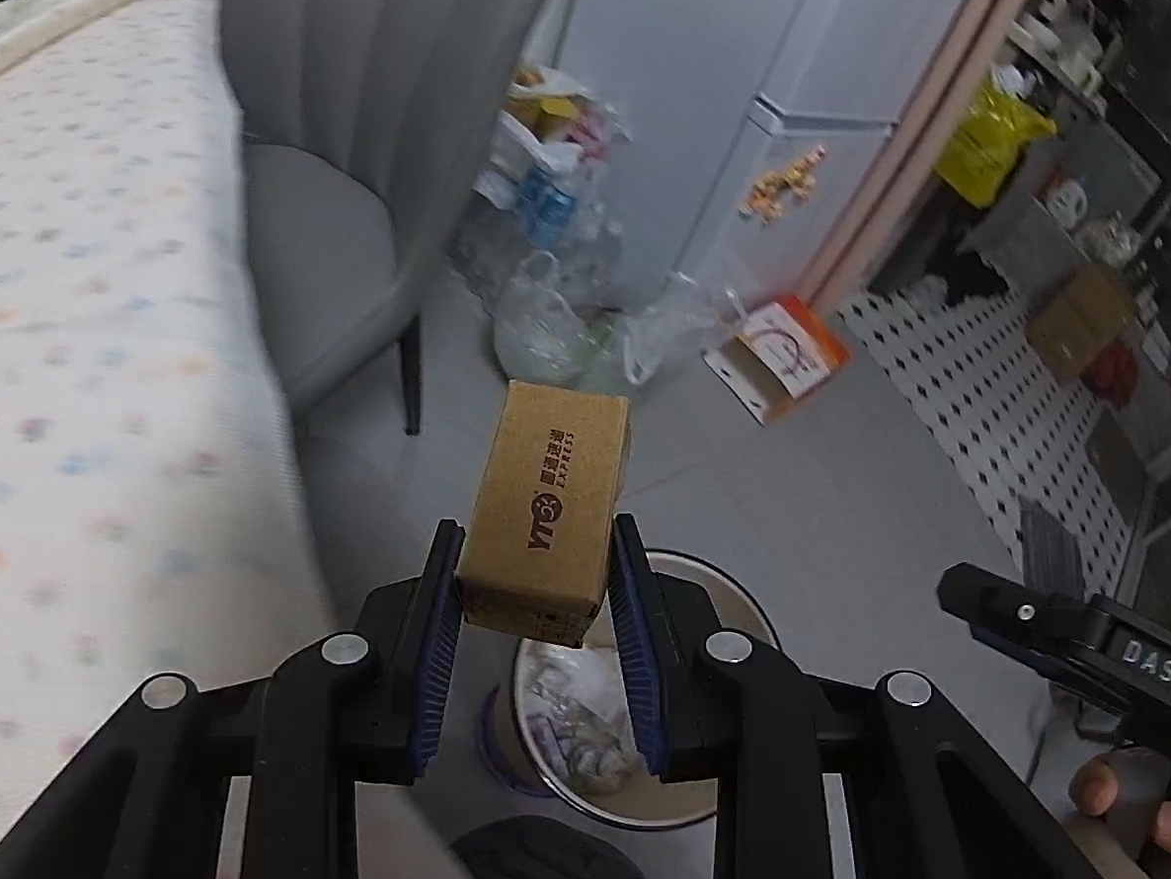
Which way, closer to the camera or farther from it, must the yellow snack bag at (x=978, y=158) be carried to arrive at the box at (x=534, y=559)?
Closer
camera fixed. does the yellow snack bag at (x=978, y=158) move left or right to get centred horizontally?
Left
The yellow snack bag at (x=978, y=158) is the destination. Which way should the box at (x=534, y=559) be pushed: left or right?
Right
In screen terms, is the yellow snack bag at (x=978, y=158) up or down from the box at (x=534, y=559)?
Up
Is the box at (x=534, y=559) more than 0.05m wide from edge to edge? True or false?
False
